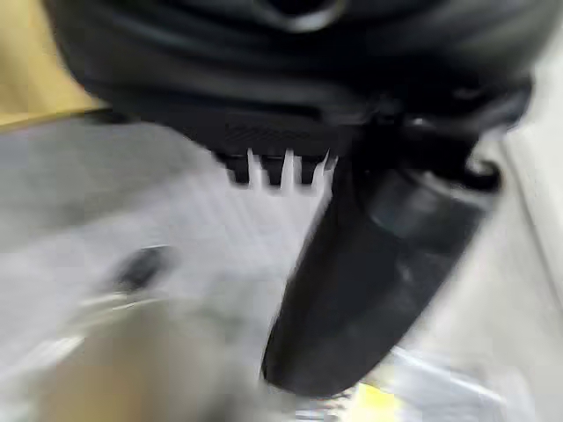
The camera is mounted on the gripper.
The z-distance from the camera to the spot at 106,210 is 55 cm.
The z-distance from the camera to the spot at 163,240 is 59 cm.
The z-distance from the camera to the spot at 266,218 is 74 cm.
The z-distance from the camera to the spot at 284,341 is 8 cm.
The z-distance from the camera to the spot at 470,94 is 4 cm.
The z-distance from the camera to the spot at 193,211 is 64 cm.
